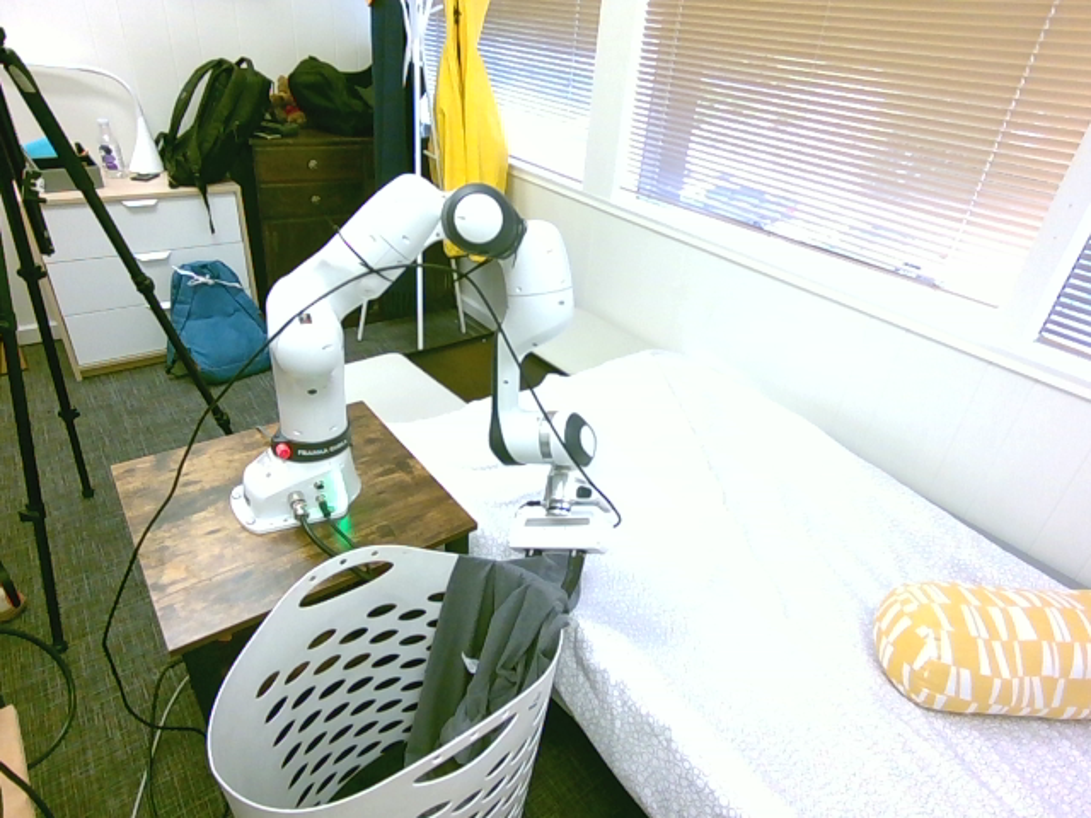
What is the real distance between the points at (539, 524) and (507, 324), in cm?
36.1
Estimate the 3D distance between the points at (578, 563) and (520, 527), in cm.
14.5
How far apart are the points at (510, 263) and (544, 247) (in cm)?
5.8
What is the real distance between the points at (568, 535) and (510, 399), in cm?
25.5
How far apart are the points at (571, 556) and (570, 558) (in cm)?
0.4
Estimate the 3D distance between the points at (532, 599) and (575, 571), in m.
0.10
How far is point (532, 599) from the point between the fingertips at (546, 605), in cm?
3.7
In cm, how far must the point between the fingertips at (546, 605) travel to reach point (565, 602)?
4.3
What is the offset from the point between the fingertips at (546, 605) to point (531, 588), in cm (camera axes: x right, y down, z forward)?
-2.6, -2.1, 2.8
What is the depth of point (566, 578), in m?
1.11
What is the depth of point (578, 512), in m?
1.16
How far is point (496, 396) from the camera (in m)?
1.17
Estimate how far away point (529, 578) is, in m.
1.16
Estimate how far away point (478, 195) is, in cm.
96.1
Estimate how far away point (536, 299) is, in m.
1.06
